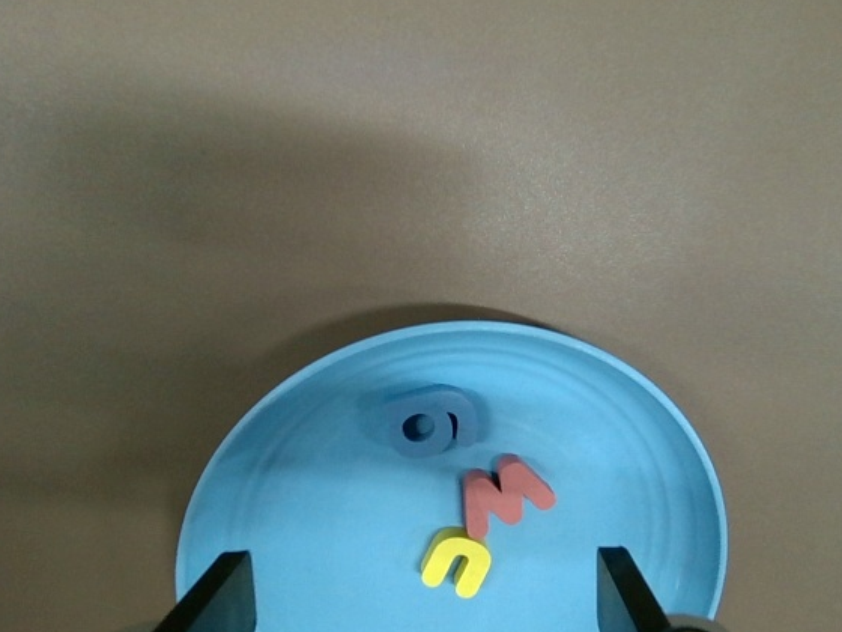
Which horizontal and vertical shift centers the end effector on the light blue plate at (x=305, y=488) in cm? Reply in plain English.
Needs 4.6 centimetres to the left and 0.2 centimetres up to point at the light blue plate.
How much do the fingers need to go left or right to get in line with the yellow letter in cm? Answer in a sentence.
I'd say 0.6 centimetres to the right.
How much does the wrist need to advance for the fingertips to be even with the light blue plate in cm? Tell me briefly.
Still 4.8 centimetres.
